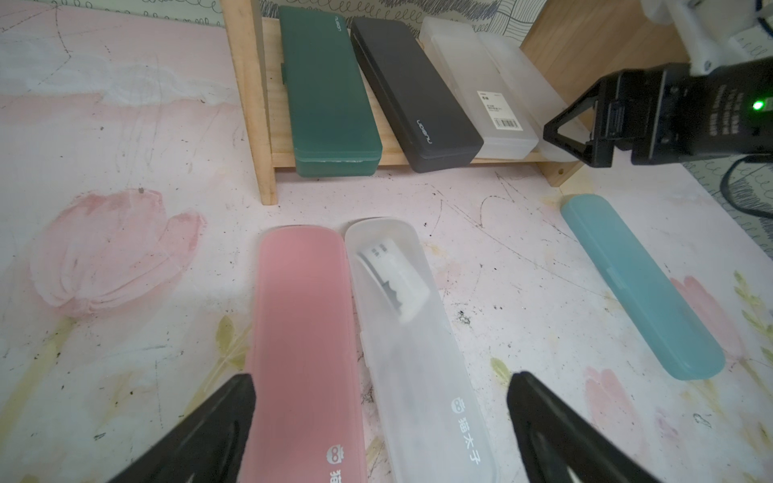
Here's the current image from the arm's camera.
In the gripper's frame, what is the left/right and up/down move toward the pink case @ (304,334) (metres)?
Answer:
The sideways and vertical offset from the gripper's axis to the pink case @ (304,334) is 0.059 metres to the left and 0.069 metres down.
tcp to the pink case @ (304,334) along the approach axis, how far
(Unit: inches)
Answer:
3.6 inches along the approach axis.
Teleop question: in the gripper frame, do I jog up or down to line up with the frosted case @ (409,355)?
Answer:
To aim directly at the frosted case @ (409,355), the end effector must shift, in its own frame, down.
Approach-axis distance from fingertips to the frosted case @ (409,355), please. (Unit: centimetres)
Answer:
Approx. 10.2 centimetres.
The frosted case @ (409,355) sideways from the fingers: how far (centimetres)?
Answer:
Roughly 2.4 centimetres to the right for the frosted case @ (409,355).
